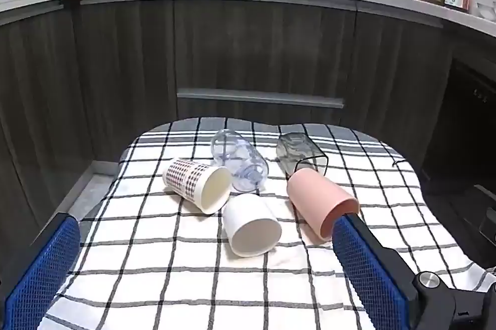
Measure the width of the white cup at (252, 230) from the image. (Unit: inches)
Approximately 2.4 inches.

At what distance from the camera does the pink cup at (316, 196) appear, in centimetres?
Approximately 39.9 centimetres.

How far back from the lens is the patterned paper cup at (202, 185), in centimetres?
Approximately 42.1 centimetres.

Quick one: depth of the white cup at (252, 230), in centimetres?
Approximately 35.7 centimetres.

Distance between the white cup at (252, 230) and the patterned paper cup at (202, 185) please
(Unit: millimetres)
Approximately 99 millimetres.

